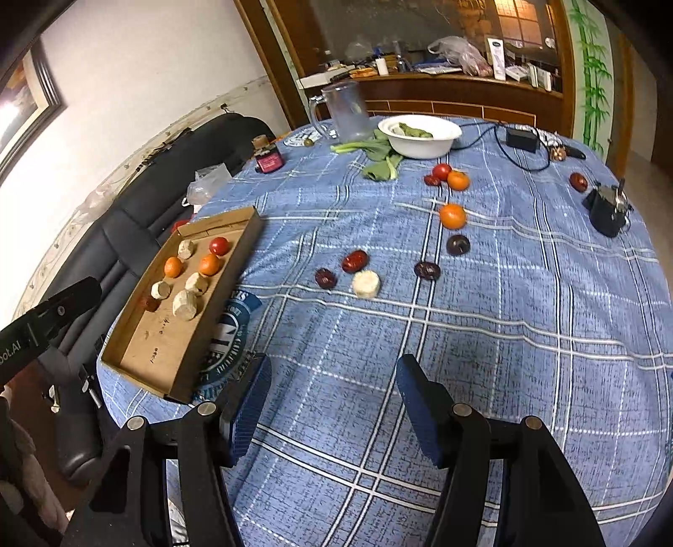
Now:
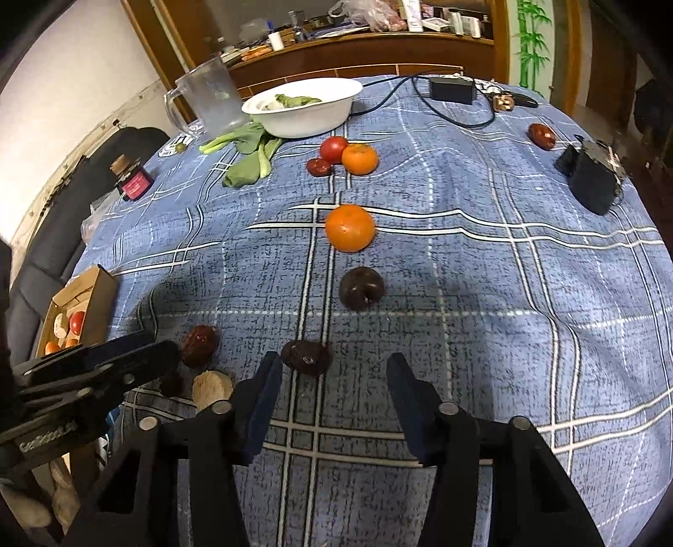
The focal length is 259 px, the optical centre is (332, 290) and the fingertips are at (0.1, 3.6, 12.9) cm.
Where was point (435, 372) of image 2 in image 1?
[492, 289]
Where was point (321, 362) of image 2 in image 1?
[435, 274]
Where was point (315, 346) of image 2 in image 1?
[433, 264]
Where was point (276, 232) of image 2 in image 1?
[410, 210]
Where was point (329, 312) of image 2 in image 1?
[438, 255]
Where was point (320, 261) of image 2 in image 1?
[434, 231]
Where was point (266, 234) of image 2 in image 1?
[404, 210]
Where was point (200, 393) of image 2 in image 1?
[358, 282]
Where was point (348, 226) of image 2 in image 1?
[453, 214]
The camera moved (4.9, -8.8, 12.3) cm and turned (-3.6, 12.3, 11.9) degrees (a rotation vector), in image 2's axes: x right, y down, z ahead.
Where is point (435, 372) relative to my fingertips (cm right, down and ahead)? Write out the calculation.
In image 1: (492, 289)
Lens distortion: too large to triangulate
Depth by eye ≈ 12.8 cm
Right of the camera ≈ 5.6 cm
Down from the camera ≈ 4.4 cm
From the fingertips = (right, down, depth) - fingertips = (5.6, 4.4, 12.8) - (0.1, 3.6, 12.9) = (5.5, 0.8, -0.1) cm
Between the fingers? no
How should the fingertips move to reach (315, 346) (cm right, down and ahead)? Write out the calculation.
In image 1: (433, 264)
Lens distortion: small
Without the rotation = (433, 264) rotated by (3.6, -12.3, -11.9) degrees = (365, 236)
Parallax in y = 236 - 346 = -110 px
Pixels from centre = 236 - 290 = -54 px
Depth = (focal length * move down - pixels from centre * move ahead) / parallax = (259 * (-8.8) - (-54) * 12.3) / (-110) = (-2279.2 - (-664.2)) / (-110) = -1615 / (-110) = 14.7 cm
Right of the camera = (x - centre x) * depth / focal length = (315 - 332) * 14.7 / 259 = -1.0 cm
Down from the camera = (y - centre y) * depth / focal length = (346 - 290) * 14.7 / 259 = 3.2 cm
From the fingertips = (right, down, depth) - fingertips = (-1.0, 3.2, 14.7) - (0.1, 3.6, 12.9) = (-1.1, -0.4, 1.8) cm
Between the fingers? no
